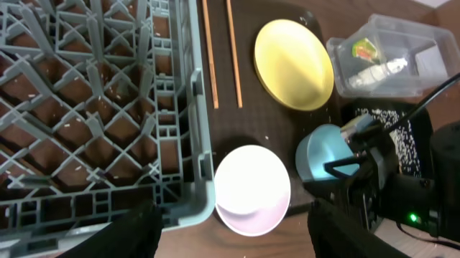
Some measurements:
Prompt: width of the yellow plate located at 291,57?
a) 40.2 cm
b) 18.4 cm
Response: b

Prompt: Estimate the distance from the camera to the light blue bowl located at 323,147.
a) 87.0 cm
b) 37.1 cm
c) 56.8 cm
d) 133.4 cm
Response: b

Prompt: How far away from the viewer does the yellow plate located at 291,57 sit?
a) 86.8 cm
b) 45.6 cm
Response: b

